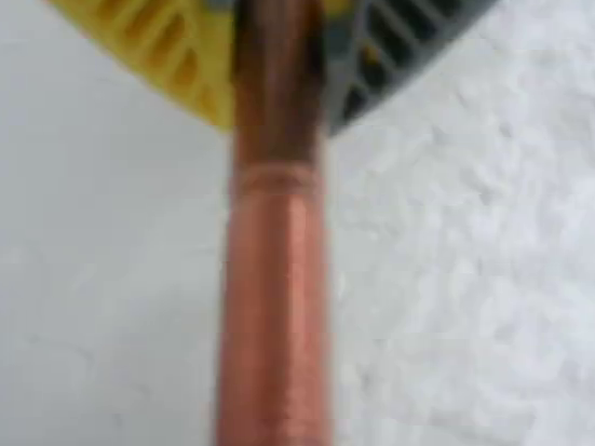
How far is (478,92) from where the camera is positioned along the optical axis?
0.587 feet

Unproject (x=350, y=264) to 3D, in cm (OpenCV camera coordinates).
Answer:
(2.1, 1.6, 19.4)

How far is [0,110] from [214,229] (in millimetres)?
92

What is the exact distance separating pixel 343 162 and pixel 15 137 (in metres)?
0.126

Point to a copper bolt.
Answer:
(276, 327)

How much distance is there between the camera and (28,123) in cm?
18.8

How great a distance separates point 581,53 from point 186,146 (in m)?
0.149

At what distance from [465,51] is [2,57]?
17.1 cm

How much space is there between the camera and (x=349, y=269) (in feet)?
0.637

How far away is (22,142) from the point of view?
190 millimetres

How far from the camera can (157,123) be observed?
0.186 meters

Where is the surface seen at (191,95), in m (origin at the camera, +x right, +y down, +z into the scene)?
(-0.021, -0.025, 0.097)

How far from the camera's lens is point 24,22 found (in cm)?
18.1

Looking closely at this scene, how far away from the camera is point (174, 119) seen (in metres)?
0.186

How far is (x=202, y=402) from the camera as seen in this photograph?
8.25 inches
